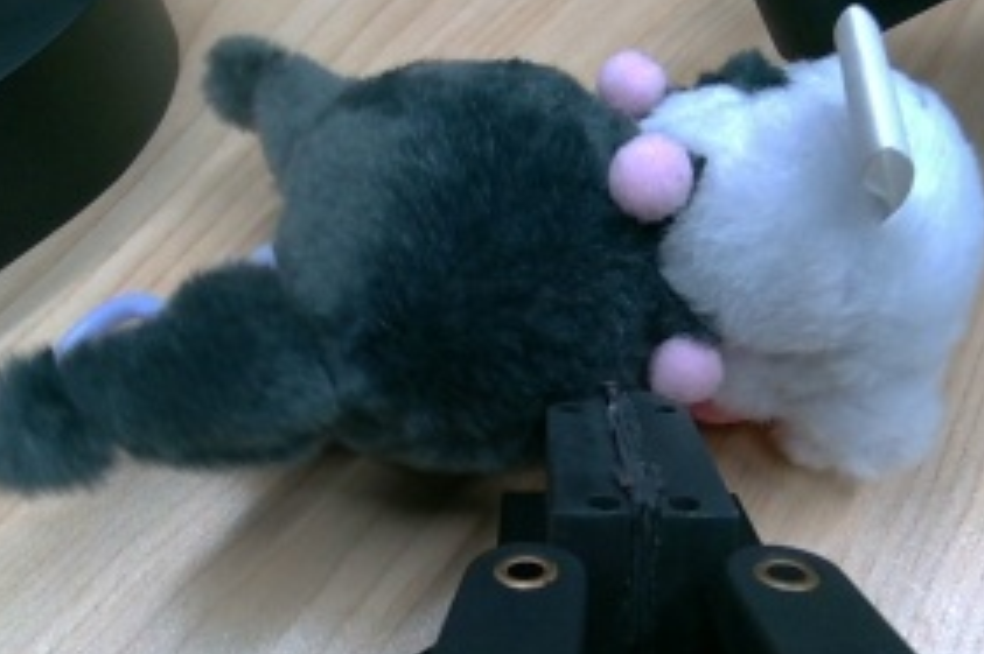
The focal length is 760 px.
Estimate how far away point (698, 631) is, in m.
0.075
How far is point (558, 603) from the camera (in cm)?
6.5
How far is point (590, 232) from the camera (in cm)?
9.6
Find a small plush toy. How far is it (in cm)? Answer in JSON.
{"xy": [828, 236], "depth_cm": 9.3}
